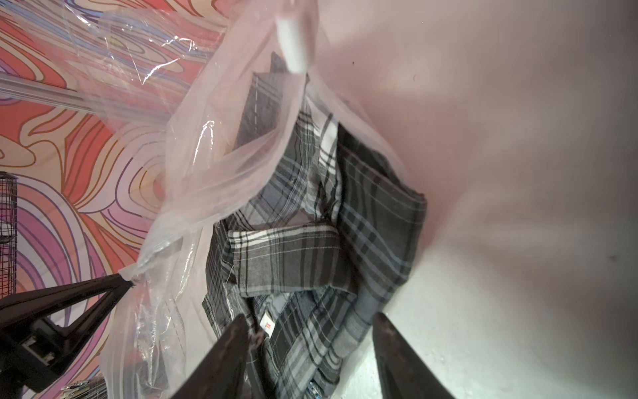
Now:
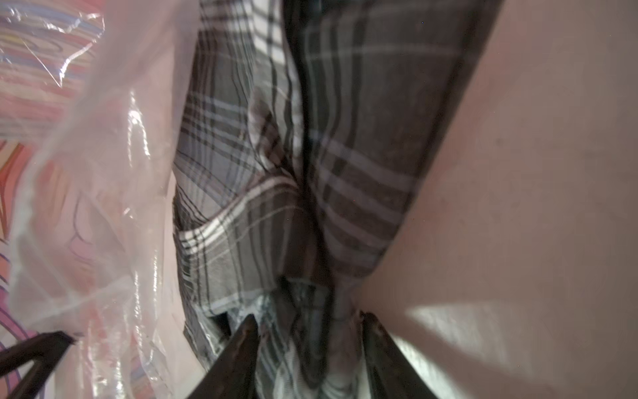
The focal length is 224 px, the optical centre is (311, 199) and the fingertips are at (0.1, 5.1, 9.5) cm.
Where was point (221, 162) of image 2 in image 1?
[273, 193]
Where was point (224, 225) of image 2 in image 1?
[270, 237]
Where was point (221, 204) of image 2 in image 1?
[267, 221]
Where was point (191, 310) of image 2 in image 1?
[217, 288]
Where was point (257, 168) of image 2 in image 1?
[305, 210]
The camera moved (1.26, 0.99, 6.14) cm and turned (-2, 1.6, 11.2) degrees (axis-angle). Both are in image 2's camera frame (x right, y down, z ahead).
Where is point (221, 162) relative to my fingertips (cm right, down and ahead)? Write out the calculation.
Match in image 1: (273, 193)
Lens distortion: small
With the camera's turn undone = (273, 193) rotated by (2, -1.6, -11.2) degrees = (265, 193)
Parallax in x = 265 - 221 = 44 px
Pixels from centre = 265 - 311 = -46 px
Depth = (focal length * move right - pixels from centre * move ahead) / parallax = (224 * 1.26 - (-46) * 6.14) / 44 = (282.24 - (-282.44)) / 44 = 564.68 / 44 = 12.8 cm
Right of the camera = (x - centre x) * depth / focal length = (221 - 311) * 12.8 / 224 = -5.1 cm
Down from the camera = (y - centre y) * depth / focal length = (162 - 199) * 12.8 / 224 = -2.1 cm
From the fingertips = (right, down, depth) - fingertips = (-5.1, -2.1, 12.8) - (0.1, 5.1, 9.5) = (-5.2, -7.2, 3.3) cm
If I closed now, would that point be between the fingertips? no
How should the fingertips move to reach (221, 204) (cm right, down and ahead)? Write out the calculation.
Match in image 1: (267, 221)
Lens distortion: small
With the camera's turn undone = (267, 221) rotated by (2, -1.6, -11.2) degrees = (265, 222)
Parallax in x = 265 - 221 = 44 px
Pixels from centre = 265 - 311 = -46 px
Depth = (focal length * move right - pixels from centre * move ahead) / parallax = (224 * 1.26 - (-46) * 6.14) / 44 = (282.24 - (-282.44)) / 44 = 564.68 / 44 = 12.8 cm
Right of the camera = (x - centre x) * depth / focal length = (221 - 311) * 12.8 / 224 = -5.1 cm
Down from the camera = (y - centre y) * depth / focal length = (204 - 199) * 12.8 / 224 = 0.3 cm
From the fingertips = (right, down, depth) - fingertips = (-5.1, 0.3, 12.8) - (0.1, 5.1, 9.5) = (-5.2, -4.8, 3.3) cm
If I closed now, would that point be between the fingertips? no
